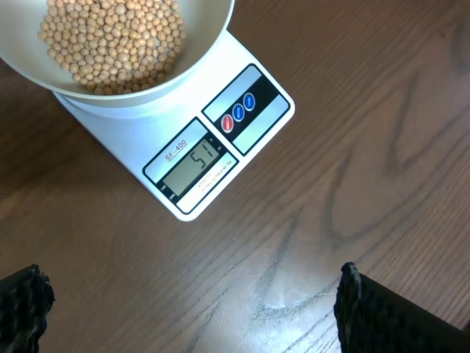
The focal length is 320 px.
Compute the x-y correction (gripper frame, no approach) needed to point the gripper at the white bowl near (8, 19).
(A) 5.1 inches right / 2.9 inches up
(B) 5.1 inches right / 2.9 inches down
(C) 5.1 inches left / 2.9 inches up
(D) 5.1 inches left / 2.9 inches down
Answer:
C
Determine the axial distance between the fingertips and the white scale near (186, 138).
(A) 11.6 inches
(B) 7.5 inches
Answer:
B
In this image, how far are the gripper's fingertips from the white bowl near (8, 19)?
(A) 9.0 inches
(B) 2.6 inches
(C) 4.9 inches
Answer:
A
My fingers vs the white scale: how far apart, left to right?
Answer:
0.3 inches left
